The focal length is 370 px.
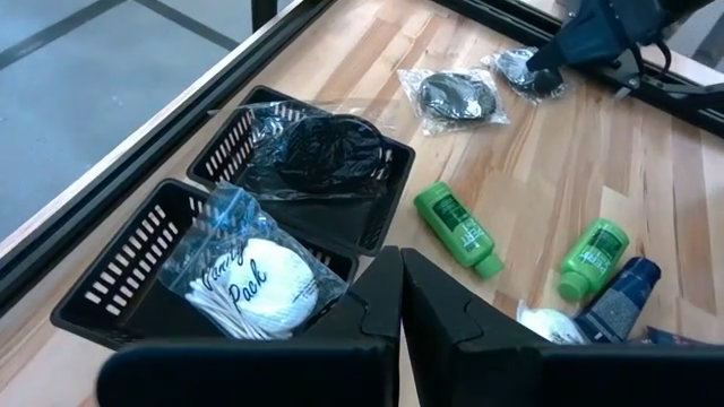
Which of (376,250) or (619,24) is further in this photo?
(619,24)

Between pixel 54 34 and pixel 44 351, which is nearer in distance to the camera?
pixel 44 351

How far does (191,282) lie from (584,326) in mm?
328

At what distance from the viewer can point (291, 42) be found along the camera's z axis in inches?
17.53

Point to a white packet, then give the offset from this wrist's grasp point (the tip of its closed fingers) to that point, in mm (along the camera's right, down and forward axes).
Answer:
(255, 283), offset (-84, 33, 140)

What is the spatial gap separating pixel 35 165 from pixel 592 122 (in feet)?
5.18

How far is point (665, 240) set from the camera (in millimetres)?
404

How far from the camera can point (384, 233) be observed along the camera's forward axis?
28.0 centimetres

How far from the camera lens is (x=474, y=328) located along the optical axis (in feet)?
0.20

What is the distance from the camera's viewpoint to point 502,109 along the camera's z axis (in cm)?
46.1

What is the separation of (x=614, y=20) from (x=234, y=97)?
35.3cm

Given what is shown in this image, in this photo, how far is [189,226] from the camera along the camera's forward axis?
284 mm

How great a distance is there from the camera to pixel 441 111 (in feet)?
1.42

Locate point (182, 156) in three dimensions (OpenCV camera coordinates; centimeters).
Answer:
(-16.7, -4.6, 33.5)

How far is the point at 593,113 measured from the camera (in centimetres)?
49.4

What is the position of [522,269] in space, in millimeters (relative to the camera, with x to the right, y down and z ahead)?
(151, 60, 348)

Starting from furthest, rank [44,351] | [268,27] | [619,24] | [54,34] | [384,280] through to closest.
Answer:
[54,34]
[268,27]
[619,24]
[44,351]
[384,280]

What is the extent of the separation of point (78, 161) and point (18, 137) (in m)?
0.22
